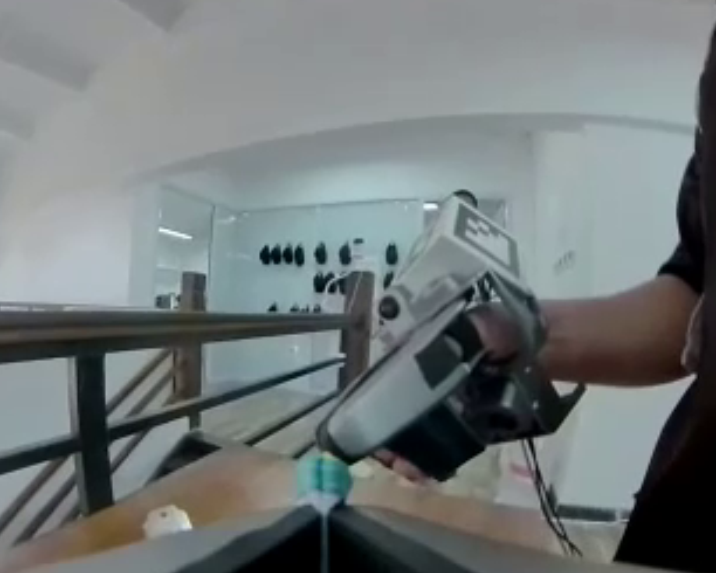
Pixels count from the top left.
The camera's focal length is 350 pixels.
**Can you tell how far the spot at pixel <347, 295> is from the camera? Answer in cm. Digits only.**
207.7

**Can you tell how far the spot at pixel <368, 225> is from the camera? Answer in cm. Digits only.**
414.0

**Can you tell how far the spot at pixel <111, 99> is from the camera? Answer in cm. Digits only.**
295.5

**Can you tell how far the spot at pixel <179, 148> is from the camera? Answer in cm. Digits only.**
256.0

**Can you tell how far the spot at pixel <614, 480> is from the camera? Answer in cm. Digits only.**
155.8

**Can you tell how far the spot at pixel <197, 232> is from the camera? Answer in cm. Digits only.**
406.1

